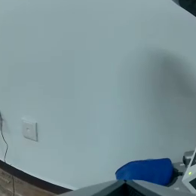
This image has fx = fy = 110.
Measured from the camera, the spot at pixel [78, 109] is 43.1 centimetres away.
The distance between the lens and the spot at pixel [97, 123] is 42.0 centimetres.
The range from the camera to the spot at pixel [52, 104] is 45.1 centimetres.
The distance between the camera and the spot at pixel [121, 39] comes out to 38.1 centimetres.
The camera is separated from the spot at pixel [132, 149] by 40.1 centimetres.
